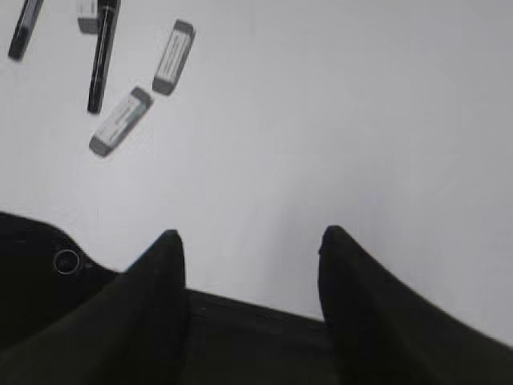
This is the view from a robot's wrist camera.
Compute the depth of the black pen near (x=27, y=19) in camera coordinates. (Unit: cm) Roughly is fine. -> 31
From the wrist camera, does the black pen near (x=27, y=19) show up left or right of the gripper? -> left
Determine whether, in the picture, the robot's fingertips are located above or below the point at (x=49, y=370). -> above
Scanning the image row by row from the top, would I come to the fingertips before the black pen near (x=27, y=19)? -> no
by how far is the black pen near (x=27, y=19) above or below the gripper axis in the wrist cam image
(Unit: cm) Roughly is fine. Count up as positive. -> 6
